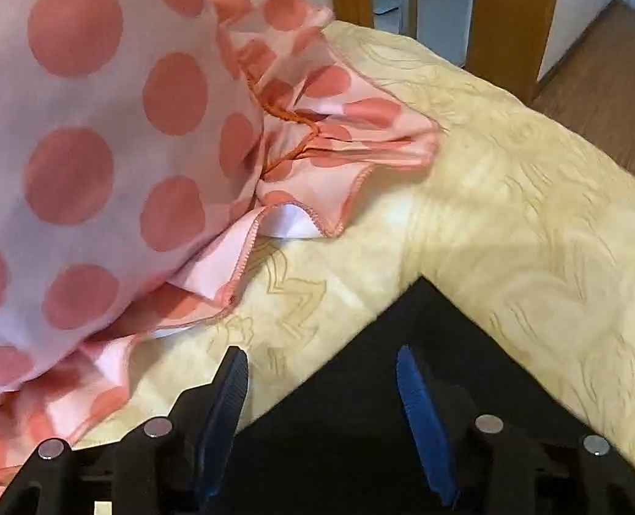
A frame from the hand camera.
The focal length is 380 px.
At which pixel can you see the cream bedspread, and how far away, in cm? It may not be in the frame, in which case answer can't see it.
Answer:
column 599, row 252, 13.3 centimeters
